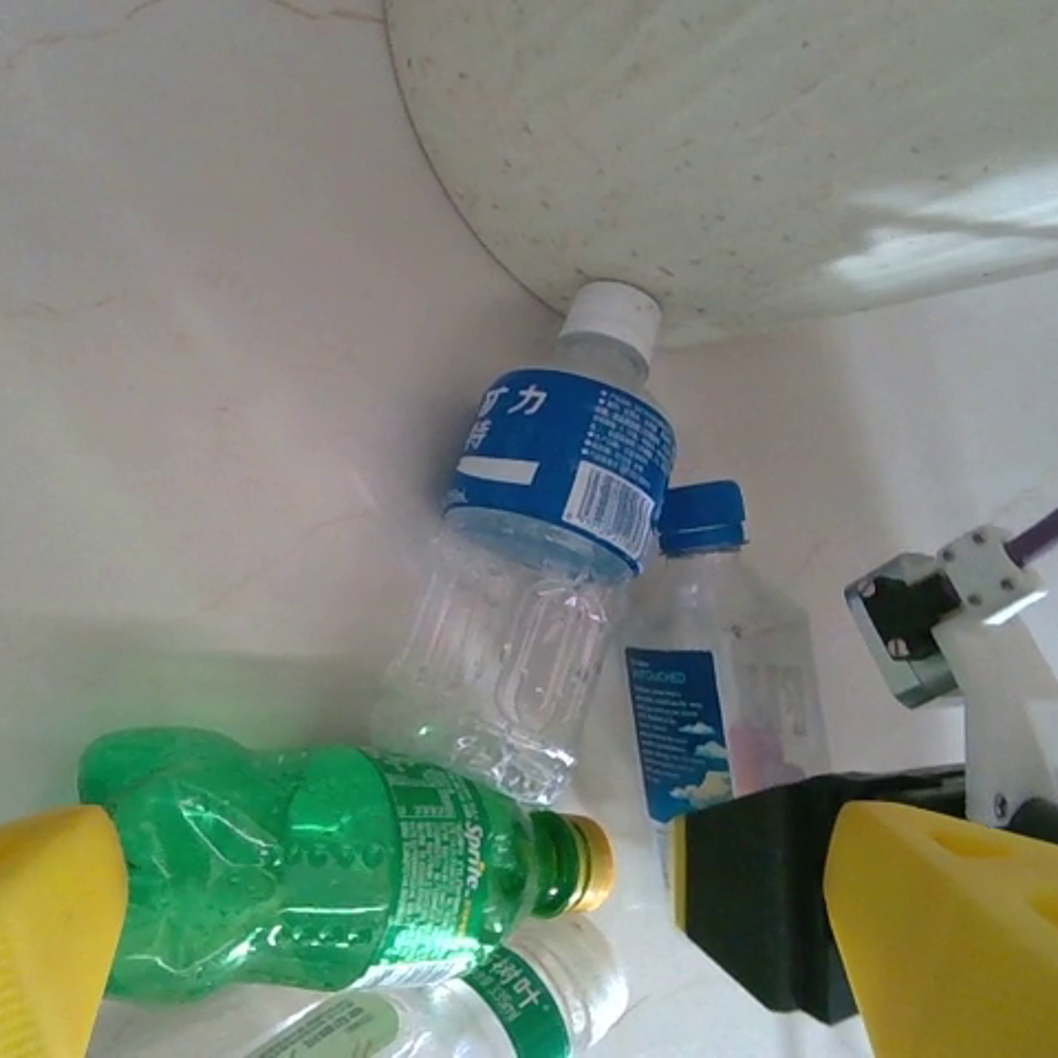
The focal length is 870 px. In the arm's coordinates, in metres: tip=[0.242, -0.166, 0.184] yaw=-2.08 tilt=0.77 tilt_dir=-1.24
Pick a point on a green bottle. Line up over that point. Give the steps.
Green bottle: at (329, 869)
Going straight down, the gripper lands at: (174, 723)
Error right in the image ≈ 0.030 m
Error up in the image ≈ -0.033 m
Image right, in the arm's axes = (cos(yaw), sin(yaw)) = (cos(-2.08), sin(-2.08)) = (-0.487, -0.873)
Image up, in the arm's axes = (-sin(yaw), cos(yaw)) = (0.873, -0.487)
Move = error right * image right + error up * image up = 0.030 * (-0.487, -0.873) + (-0.033) * (0.873, -0.487) = (-0.043, -0.010) m
Target = tip + move = (0.242, -0.166) + (-0.043, -0.010) = (0.199, -0.176) m
Distance to move = sqrt((-0.043)^2 + (-0.010)^2) = 0.044 m
Lined up already (within 0.02 m)? 0.044 >= 0.02, so no
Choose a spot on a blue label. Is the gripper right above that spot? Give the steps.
Blue label: at (563, 450)
Going straight down, the gripper lands at: (174, 723)
Error right in the image ≈ 0.099 m
Error up in the image ≈ 0.069 m
Image right, in the arm's axes = (cos(yaw), sin(yaw)) = (cos(-2.08), sin(-2.08)) = (-0.487, -0.873)
Image up, in the arm's axes = (-sin(yaw), cos(yaw)) = (0.873, -0.487)
Move = error right * image right + error up * image up = 0.099 * (-0.487, -0.873) + 0.069 * (0.873, -0.487) = (0.012, -0.120) m
Target = tip + move = (0.242, -0.166) + (0.012, -0.120) = (0.254, -0.286) m
Distance to move = sqrt(0.012^2 + (-0.120)^2) = 0.121 m
Lined up (within 0.02 m)? 0.121 >= 0.02, so no
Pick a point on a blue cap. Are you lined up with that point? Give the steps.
Blue cap: at (702, 519)
Going straight down, the gripper lands at: (174, 723)
Error right in the image ≈ 0.173 m
Error up in the image ≈ 0.055 m
Image right, in the arm's axes = (cos(yaw), sin(yaw)) = (cos(-2.08), sin(-2.08)) = (-0.487, -0.873)
Image up, in the arm's axes = (-sin(yaw), cos(yaw)) = (0.873, -0.487)
Move = error right * image right + error up * image up = 0.173 * (-0.487, -0.873) + 0.055 * (0.873, -0.487) = (-0.036, -0.178) m
Target = tip + move = (0.242, -0.166) + (-0.036, -0.178) = (0.206, -0.344) m
Distance to move = sqrt((-0.036)^2 + (-0.178)^2) = 0.182 m
Lined up (within 0.02 m)? 0.182 >= 0.02, so no
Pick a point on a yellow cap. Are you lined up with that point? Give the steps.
Yellow cap: at (598, 854)
Going straight down, the gripper lands at: (174, 723)
Error right in the image ≈ 0.132 m
Error up in the image ≈ -0.051 m
Image right, in the arm's axes = (cos(yaw), sin(yaw)) = (cos(-2.08), sin(-2.08)) = (-0.487, -0.873)
Image up, in the arm's axes = (-sin(yaw), cos(yaw)) = (0.873, -0.487)
Move = error right * image right + error up * image up = 0.132 * (-0.487, -0.873) + (-0.051) * (0.873, -0.487) = (-0.109, -0.090) m
Target = tip + move = (0.242, -0.166) + (-0.109, -0.090) = (0.133, -0.256) m
Distance to move = sqrt((-0.109)^2 + (-0.090)^2) = 0.141 m
Lined up (within 0.02 m)? 0.141 >= 0.02, so no
